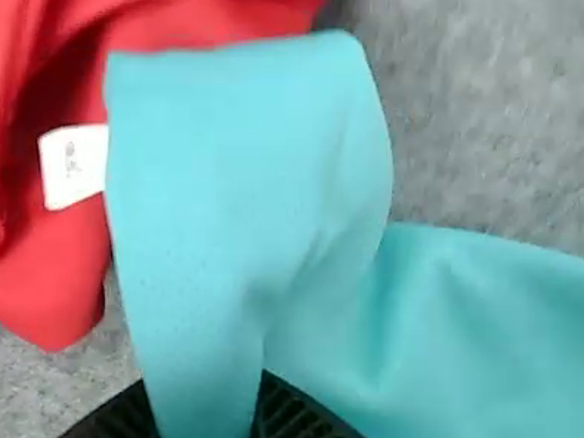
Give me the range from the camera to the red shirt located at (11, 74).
11.1 cm.
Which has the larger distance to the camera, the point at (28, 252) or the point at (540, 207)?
The point at (540, 207).
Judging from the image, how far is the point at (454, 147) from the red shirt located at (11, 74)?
11.0 cm.
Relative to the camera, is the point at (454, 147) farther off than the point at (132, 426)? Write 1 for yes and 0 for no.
1
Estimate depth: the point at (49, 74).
12.6 cm.
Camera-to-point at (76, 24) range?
11.9 cm.
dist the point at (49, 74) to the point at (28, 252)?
3.5 cm.
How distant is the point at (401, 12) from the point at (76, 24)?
8.1 cm.
